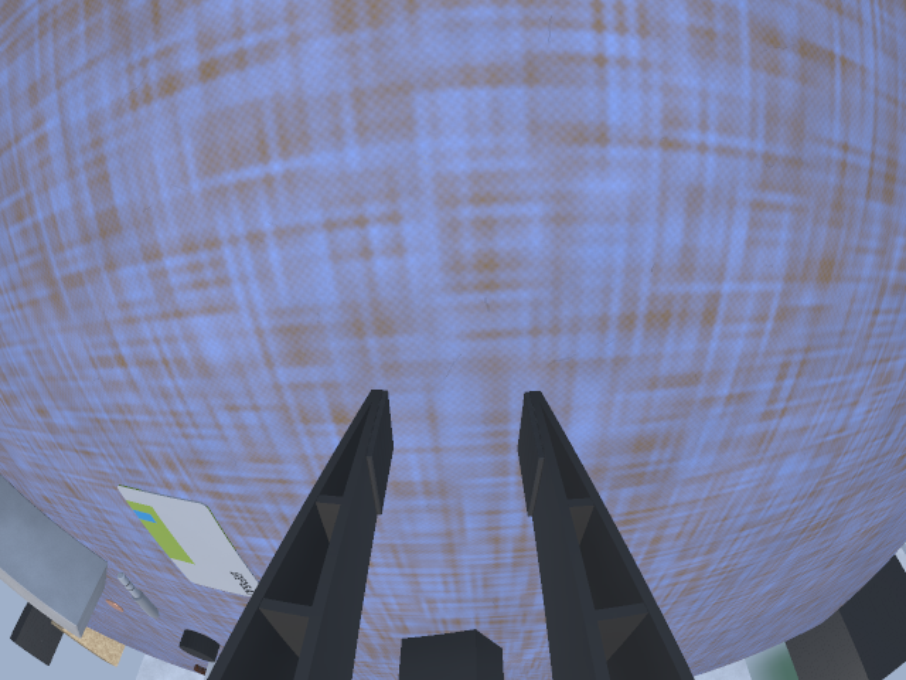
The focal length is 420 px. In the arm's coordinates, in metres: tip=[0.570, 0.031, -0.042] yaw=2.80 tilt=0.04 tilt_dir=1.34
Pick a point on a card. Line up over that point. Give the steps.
Card: at (191, 540)
Where the gripper would land: (456, 372)
Offset right in the picture ~ -0.122 m
Offset up in the picture ~ -0.100 m
Picture right, in the arm's axes = (cos(yaw), sin(yaw)) = (cos(2.80), sin(2.80)) = (-0.942, 0.335)
Picture up, in the arm's axes = (-sin(yaw), cos(yaw)) = (-0.335, -0.942)
Move = offset right * picture right + offset up * picture up = -0.122 * (-0.942, 0.335) + (-0.100) * (-0.335, -0.942) = (0.148, 0.053) m
Target = tip + move = (0.570, 0.031) + (0.148, 0.053) = (0.718, 0.084) m
Length of the move = sqrt(0.148**2 + 0.053**2) = 0.157 m
Already lined up (within 0.02 m)? 0.157 >= 0.02, so no
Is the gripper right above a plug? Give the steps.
Plug: at (139, 597)
Where the gripper would land: (456, 372)
Offset right in the picture ~ -0.226 m
Offset up in the picture ~ -0.204 m
Picture right, in the arm's axes = (cos(yaw), sin(yaw)) = (cos(2.80), sin(2.80)) = (-0.942, 0.335)
Picture up, in the arm's axes = (-sin(yaw), cos(yaw)) = (-0.335, -0.942)
Move = offset right * picture right + offset up * picture up = -0.226 * (-0.942, 0.335) + (-0.204) * (-0.335, -0.942) = (0.281, 0.116) m
Target = tip + move = (0.570, 0.031) + (0.281, 0.116) = (0.851, 0.147) m
Length of the move = sqrt(0.281**2 + 0.116**2) = 0.304 m
Lined up (within 0.02 m)? 0.304 >= 0.02, so no
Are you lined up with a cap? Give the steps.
Cap: at (198, 645)
Where the gripper would land: (456, 372)
Offset right in the picture ~ -0.204 m
Offset up in the picture ~ -0.271 m
Picture right, in the arm's axes = (cos(yaw), sin(yaw)) = (cos(2.80), sin(2.80)) = (-0.942, 0.335)
Picture up, in the arm's axes = (-sin(yaw), cos(yaw)) = (-0.335, -0.942)
Move = offset right * picture right + offset up * picture up = -0.204 * (-0.942, 0.335) + (-0.271) * (-0.335, -0.942) = (0.283, 0.187) m
Target = tip + move = (0.570, 0.031) + (0.283, 0.187) = (0.853, 0.218) m
Length of the move = sqrt(0.283**2 + 0.187**2) = 0.339 m
Lined up (within 0.02 m)? 0.339 >= 0.02, so no
